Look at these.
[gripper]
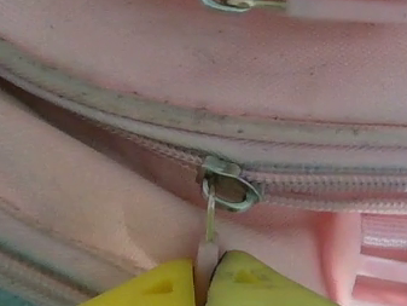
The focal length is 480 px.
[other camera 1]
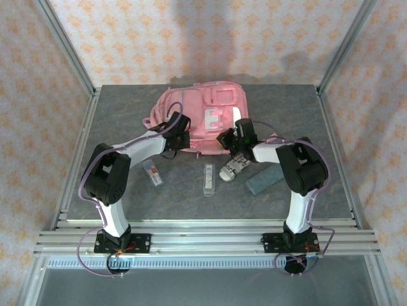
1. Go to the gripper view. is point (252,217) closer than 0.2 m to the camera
yes
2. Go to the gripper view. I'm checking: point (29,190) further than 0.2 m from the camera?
no
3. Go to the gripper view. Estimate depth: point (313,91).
0.093 m
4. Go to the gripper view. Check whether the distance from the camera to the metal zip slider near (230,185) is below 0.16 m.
yes
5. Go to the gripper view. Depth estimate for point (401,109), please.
0.094 m
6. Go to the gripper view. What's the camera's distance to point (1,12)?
0.089 m
